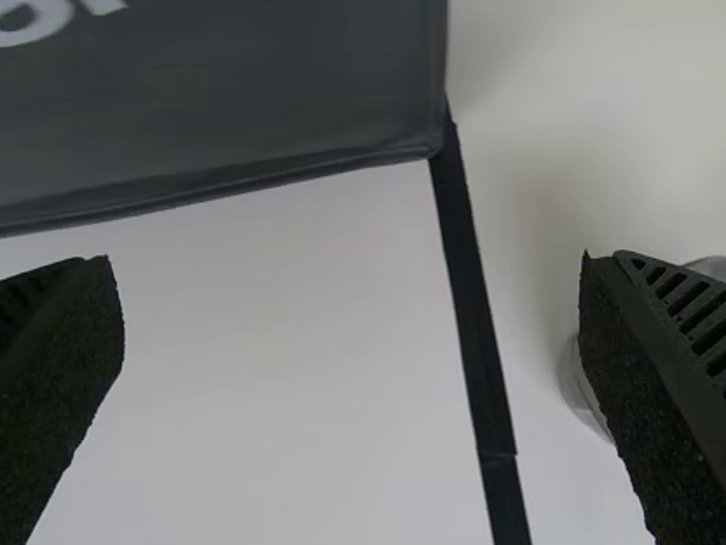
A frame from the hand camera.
Q1. What depth would a depth sensor at the camera report for the spot at pixel (x=431, y=294)?
A1. ~36.0 cm

Q2. Looking at this photo, what's the depth of the spot at pixel (x=9, y=517)?
A2. ~8.5 cm

Q3. depth from camera for the spot at pixel (x=166, y=100)
A3. ~25.8 cm

Q4. How far off is the spot at pixel (x=259, y=193) from whoever took this picture?
A4. ~37.9 cm

Q5. What's the camera's distance to the spot at pixel (x=255, y=172)?
A5. ~35.7 cm

Q6. Distance of the spot at pixel (x=615, y=116) from the lens?
A6. ~37.2 cm

